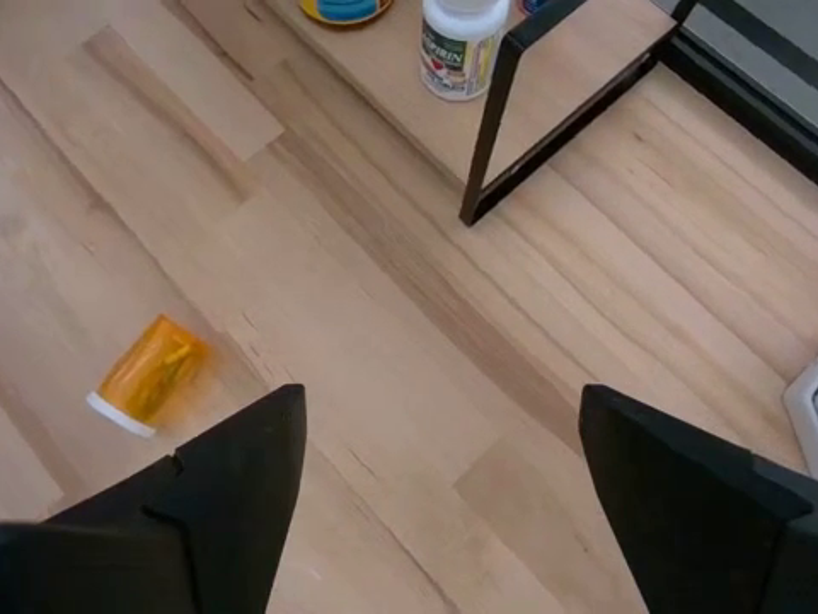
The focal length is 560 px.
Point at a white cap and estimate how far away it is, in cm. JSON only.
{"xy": [97, 401], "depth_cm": 32.4}
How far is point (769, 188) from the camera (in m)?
0.402
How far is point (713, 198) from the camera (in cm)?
40.0
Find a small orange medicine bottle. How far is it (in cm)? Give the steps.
Pixel: (161, 360)
Edge pixels: (115, 422), (180, 328)
Span in the image = √((180 - 115)² + (422 - 328)²) = 114 px
Real span ≈ 6.7 cm
Depth = focal length · real span / span in the image = 560 · 6.7 / 114 = 32.9 cm
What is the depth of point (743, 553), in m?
0.064
